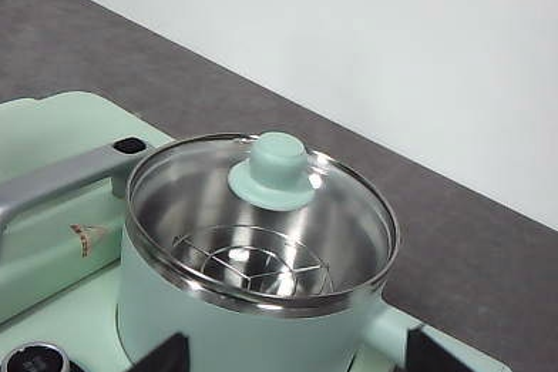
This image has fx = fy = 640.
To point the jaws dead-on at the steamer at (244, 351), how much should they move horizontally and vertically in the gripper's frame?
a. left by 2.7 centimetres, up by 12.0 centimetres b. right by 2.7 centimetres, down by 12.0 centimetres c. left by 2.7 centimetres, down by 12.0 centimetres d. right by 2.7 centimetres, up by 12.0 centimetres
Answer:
c
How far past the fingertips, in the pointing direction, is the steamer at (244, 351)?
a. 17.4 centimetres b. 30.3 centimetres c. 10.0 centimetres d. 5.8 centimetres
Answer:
a
